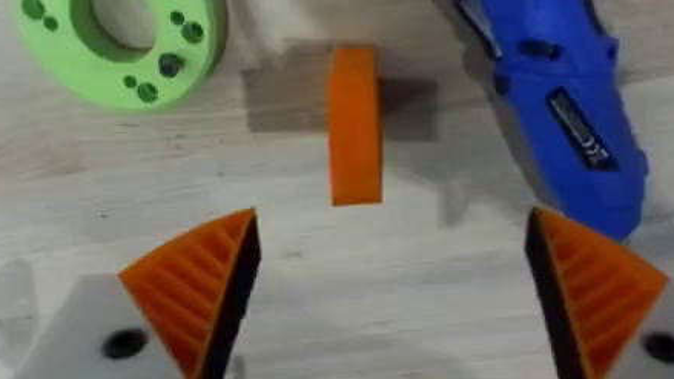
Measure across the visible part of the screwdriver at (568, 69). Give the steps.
Physical span: about 5.4 cm
Endpoints: (499, 96), (615, 52)
Span in the image = sqrt((615 - 499)^2 + (96 - 52)^2) = 124 px
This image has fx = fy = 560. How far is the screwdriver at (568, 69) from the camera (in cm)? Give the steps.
Distance from the camera = focal length * physical span / span in the image = 560 * 5.4 / 124 = 24.4 cm
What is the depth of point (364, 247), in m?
0.334
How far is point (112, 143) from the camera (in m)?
0.300
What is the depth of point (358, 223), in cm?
32.6
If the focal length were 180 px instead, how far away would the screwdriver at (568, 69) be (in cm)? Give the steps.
Distance from the camera = focal length * physical span / span in the image = 180 * 5.4 / 124 = 7.8 cm
